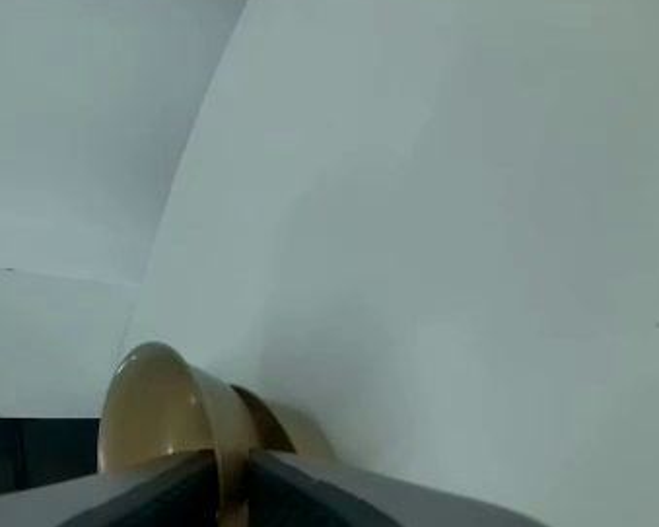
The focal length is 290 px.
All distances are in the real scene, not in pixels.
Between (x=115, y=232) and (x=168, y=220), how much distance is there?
0.673 feet

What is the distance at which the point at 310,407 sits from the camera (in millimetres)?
159

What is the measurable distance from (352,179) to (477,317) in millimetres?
99

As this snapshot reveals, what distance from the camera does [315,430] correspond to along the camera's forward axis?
15.1cm

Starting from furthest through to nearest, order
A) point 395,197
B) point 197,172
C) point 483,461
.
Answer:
point 197,172 → point 395,197 → point 483,461

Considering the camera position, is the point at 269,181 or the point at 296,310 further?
the point at 269,181

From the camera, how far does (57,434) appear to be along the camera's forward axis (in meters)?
0.458

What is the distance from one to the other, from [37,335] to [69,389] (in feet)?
0.554

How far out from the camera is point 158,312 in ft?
1.093

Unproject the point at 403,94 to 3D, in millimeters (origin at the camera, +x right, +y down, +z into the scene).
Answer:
(45, -94, 163)

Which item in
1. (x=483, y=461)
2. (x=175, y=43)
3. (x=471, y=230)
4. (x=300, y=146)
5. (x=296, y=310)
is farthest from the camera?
(x=175, y=43)

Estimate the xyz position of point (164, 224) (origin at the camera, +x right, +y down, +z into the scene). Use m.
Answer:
(-0.227, -0.062, 0.371)

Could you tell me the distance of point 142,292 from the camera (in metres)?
0.389

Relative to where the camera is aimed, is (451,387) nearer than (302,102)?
Yes

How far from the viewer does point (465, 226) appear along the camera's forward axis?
0.433ft

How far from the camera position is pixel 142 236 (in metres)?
0.483

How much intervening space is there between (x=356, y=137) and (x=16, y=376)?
65.5cm

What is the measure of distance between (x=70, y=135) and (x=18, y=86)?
4.98 inches

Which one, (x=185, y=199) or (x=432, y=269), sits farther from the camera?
(x=185, y=199)

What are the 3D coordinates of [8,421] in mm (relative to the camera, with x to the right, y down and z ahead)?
(-785, 387, 383)

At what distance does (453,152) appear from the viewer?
0.463 ft

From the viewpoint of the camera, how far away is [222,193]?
27.3 centimetres

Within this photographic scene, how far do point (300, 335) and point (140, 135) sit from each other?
0.492 meters
